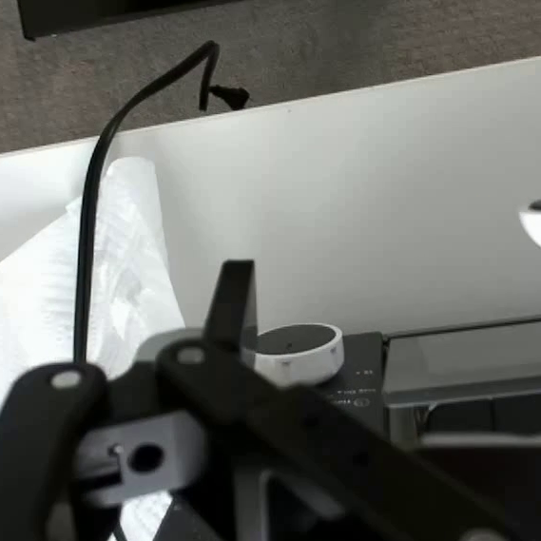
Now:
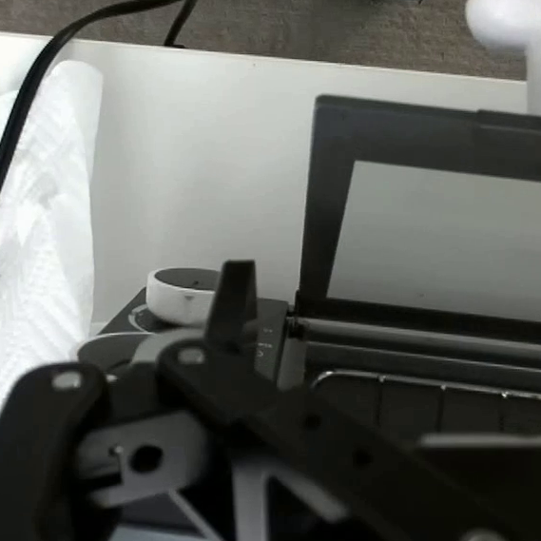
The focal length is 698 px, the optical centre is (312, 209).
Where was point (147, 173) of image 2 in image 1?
[217, 239]
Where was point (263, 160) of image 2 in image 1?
[322, 198]
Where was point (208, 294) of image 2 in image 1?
[301, 355]
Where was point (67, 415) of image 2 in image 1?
on the gripper
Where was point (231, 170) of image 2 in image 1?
[294, 216]
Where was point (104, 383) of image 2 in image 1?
on the gripper
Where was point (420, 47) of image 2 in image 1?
[447, 11]
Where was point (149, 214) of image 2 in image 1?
hidden
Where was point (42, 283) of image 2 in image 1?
hidden
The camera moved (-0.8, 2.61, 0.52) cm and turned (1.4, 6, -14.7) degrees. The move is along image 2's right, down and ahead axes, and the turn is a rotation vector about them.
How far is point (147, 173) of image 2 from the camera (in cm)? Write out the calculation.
In image 1: (217, 239)
Lens distortion: small
Corrected for the turn = (217, 239) rotated by (-1.4, -6, 14.7) degrees = (135, 222)
Parallax in y = 222 − 173 = 49 px
Pixels from centre = 222 − 209 = 13 px
Depth = (focal length × move down − pixels from centre × move ahead) ÷ parallax = (698 × 2.61 − 13 × 0.52) ÷ 49 = (1821.78 − 6.76) ÷ 49 = 1815.02 ÷ 49 = 37.0 cm
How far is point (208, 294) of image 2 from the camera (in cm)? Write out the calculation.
In image 1: (301, 355)
Lens distortion: small
Corrected for the turn = (301, 355) rotated by (-1.4, -6, 14.7) degrees = (188, 357)
Parallax in y = 357 − 294 = 63 px
Pixels from centre = 357 − 209 = 148 px
Depth = (focal length × move down − pixels from centre × move ahead) ÷ parallax = (698 × 2.61 − 148 × 0.52) ÷ 63 = (1821.78 − 76.96) ÷ 63 = 1744.82 ÷ 63 = 27.7 cm
